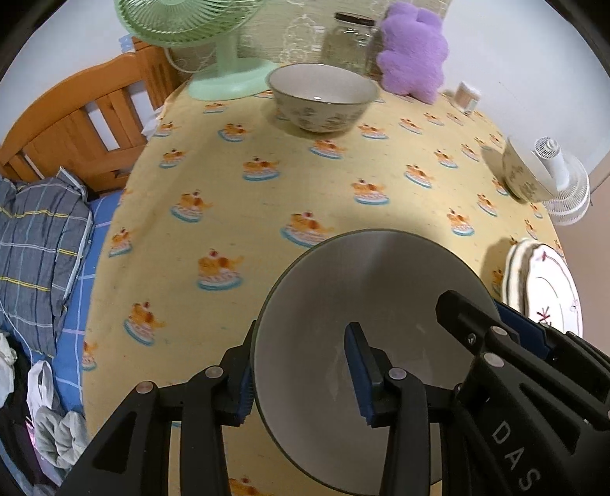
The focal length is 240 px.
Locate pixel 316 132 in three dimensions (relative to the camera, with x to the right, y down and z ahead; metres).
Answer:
(0.015, -0.145, 0.275)

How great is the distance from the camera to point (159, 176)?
22.6 cm

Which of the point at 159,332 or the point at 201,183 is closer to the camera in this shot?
the point at 159,332

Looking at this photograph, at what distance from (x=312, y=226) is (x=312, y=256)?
0.342ft

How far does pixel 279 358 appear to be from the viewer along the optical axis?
9.4 cm

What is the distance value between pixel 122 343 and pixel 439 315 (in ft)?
0.76

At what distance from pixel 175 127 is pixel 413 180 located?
0.32 m

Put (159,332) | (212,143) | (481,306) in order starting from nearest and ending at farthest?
(481,306)
(159,332)
(212,143)

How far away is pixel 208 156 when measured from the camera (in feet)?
0.80

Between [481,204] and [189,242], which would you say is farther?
[481,204]

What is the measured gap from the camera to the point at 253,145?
0.836 feet

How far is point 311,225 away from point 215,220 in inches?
3.44

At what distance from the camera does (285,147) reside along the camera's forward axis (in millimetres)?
257

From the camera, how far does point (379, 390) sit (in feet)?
0.21

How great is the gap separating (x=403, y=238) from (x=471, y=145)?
370mm

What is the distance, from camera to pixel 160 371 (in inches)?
5.62

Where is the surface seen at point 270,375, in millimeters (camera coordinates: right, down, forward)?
(-14, 50, 85)

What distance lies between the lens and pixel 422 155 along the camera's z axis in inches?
11.06

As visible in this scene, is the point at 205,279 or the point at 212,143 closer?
the point at 205,279

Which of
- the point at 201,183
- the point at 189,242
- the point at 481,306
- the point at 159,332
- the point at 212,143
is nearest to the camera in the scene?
the point at 481,306

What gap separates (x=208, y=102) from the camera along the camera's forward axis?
300mm

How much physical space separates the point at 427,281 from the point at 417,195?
6.27 inches

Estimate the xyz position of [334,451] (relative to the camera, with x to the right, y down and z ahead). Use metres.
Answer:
(0.013, 0.088, 0.076)
